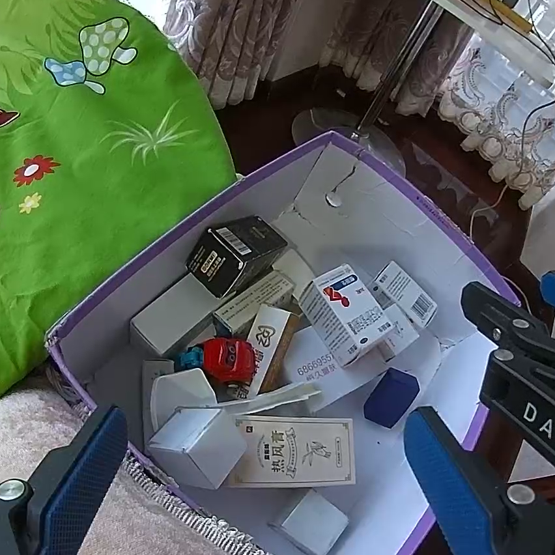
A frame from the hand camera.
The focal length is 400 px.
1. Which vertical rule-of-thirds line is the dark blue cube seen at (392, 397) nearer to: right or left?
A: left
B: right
B
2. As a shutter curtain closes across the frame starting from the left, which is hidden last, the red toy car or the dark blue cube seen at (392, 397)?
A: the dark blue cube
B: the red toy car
A
